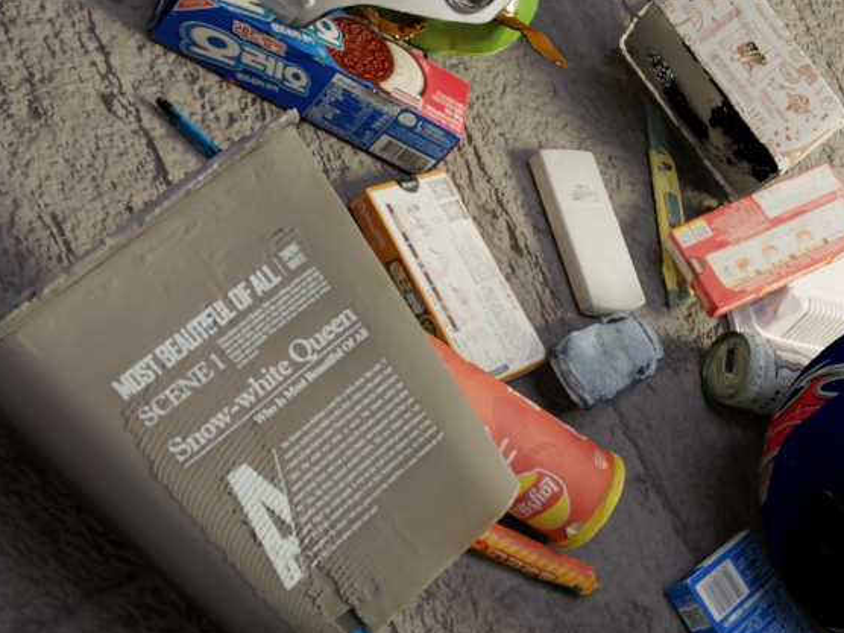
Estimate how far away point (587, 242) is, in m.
1.037
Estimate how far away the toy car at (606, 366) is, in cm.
98.2
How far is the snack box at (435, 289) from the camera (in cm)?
93.6
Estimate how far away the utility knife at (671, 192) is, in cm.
112.8
